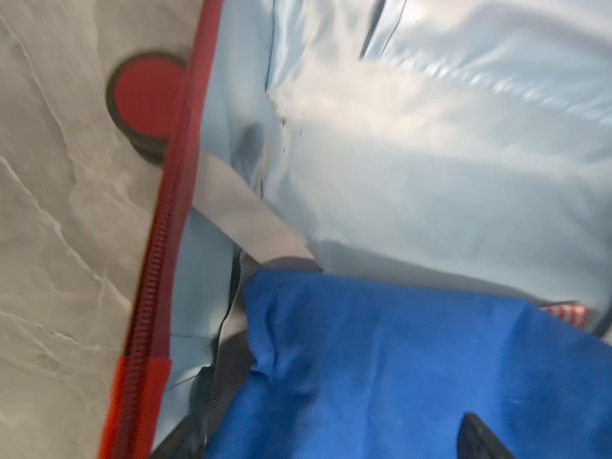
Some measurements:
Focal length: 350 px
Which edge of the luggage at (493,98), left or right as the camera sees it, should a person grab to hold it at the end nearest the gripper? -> left
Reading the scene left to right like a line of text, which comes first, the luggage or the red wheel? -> the red wheel
